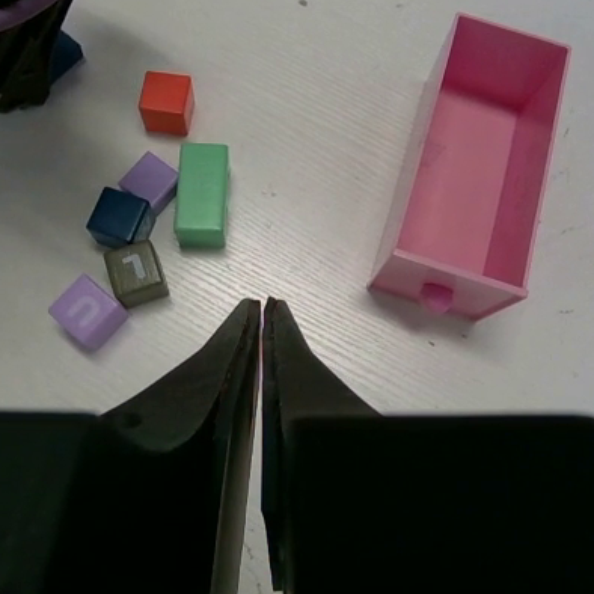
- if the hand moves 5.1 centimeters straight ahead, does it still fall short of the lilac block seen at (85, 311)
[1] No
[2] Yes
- 2
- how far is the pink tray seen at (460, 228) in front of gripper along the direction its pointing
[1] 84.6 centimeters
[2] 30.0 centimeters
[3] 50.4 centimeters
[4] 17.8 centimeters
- 4
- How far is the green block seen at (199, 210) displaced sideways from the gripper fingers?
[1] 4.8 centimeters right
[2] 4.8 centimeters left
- 2
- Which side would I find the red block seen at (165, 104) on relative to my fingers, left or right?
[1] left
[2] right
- 1
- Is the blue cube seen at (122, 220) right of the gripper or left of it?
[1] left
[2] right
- 1
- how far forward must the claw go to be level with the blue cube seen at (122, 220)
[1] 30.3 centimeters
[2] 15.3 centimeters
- 2
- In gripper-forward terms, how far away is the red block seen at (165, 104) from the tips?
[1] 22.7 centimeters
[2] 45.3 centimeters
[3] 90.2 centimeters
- 1
